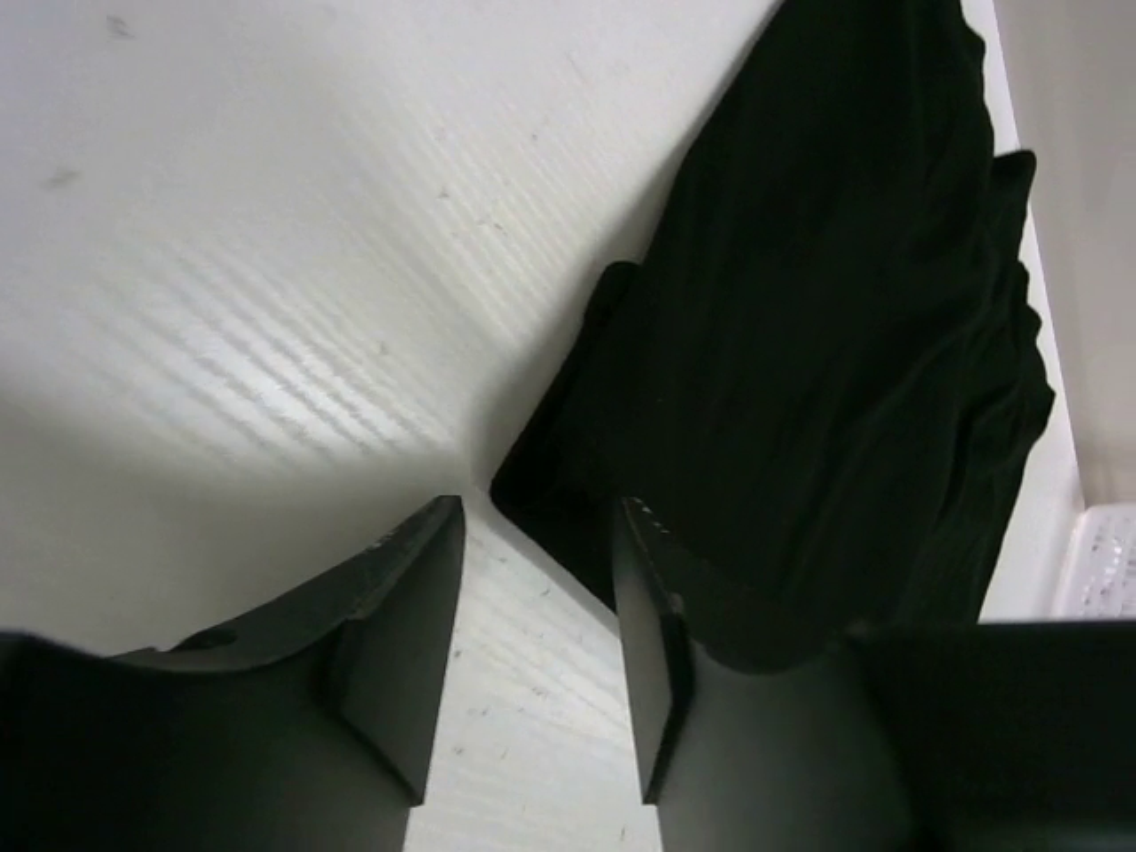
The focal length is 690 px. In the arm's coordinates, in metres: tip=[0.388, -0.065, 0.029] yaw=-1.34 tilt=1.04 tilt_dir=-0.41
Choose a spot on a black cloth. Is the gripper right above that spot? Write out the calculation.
Black cloth: pixel (810, 380)
Spot straight below the gripper: (488, 502)
Offset right in the image ≈ 0.140 m
Offset up in the image ≈ 0.024 m
Image right, in the arm's axes = (cos(yaw), sin(yaw)) = (cos(-1.34), sin(-1.34)) = (0.229, -0.973)
Image up, in the arm's axes = (-sin(yaw), cos(yaw)) = (0.973, 0.229)
Move = offset right * image right + offset up * image up = 0.140 * (0.229, -0.973) + 0.024 * (0.973, 0.229) = (0.055, -0.131) m
New position = tip + move = (0.388, -0.065) + (0.055, -0.131) = (0.443, -0.196) m
Length of the move = sqrt(0.055^2 + (-0.131)^2) = 0.142 m
Lined up (within 0.02 m)? 0.142 >= 0.02, so no
